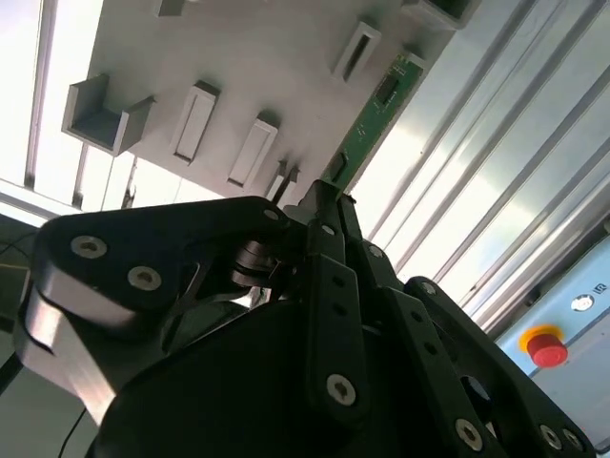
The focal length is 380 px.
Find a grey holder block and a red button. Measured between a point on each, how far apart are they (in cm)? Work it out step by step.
Grey holder block: pixel (105, 129), depth ≈ 26.3 cm
Red button: pixel (547, 352), depth ≈ 31.8 cm
Gap across the image ≈ 38.9 cm
Depth gap = 31.8 − 26.3 = 5.5 cm
Total distance = √(gap across the image² + depth gap²) = √(38.9² + 5.5²) = 39.3 cm
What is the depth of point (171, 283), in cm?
7.7
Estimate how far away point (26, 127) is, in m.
0.29
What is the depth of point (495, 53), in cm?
25.2
